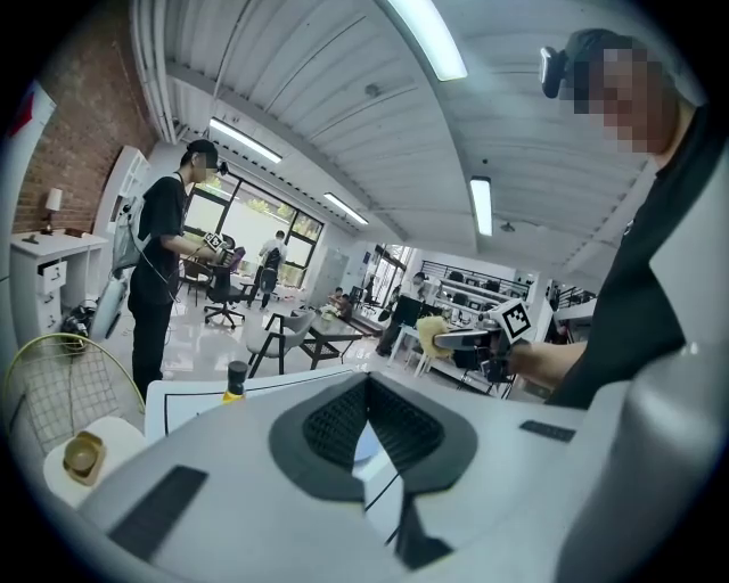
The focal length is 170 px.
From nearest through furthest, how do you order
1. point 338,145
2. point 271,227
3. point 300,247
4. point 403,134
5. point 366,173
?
point 403,134
point 338,145
point 366,173
point 271,227
point 300,247

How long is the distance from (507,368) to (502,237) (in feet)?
11.301

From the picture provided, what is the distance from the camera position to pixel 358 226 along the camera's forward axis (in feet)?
15.848

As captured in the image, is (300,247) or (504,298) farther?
(300,247)

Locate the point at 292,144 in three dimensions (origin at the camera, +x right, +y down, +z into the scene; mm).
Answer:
(-1006, -2013, 1848)

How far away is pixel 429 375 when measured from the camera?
289.8cm

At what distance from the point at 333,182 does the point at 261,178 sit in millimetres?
1680

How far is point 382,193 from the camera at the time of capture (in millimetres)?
2897

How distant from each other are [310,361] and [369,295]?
2.906 m

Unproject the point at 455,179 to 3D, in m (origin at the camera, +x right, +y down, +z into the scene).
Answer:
(1.172, -1.448, 1.879)

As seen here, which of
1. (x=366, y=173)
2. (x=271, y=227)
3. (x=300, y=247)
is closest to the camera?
(x=366, y=173)

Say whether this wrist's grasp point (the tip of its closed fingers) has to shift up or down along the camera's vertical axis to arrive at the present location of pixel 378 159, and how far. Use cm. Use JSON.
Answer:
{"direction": "up", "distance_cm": 185.4}

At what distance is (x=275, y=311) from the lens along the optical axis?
3.299 meters

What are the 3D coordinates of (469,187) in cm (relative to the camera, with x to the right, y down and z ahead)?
(127.2, -125.2, 173.0)

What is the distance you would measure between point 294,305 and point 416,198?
3.653 metres

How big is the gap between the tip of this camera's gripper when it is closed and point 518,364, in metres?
0.337

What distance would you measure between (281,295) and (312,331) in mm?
3124

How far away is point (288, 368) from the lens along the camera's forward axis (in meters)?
1.781

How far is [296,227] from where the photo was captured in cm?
435.2

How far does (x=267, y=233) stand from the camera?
3.844 meters

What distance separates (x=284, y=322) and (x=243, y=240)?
3.142 metres

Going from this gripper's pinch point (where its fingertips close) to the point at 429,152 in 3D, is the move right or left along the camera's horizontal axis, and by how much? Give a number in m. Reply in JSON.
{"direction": "right", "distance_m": 0.743}

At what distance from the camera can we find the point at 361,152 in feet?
6.492

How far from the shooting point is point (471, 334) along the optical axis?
0.288 metres

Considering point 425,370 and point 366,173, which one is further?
point 425,370

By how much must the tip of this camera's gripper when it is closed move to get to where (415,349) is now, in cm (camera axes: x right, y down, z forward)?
(92.4, 105.5, 295.3)
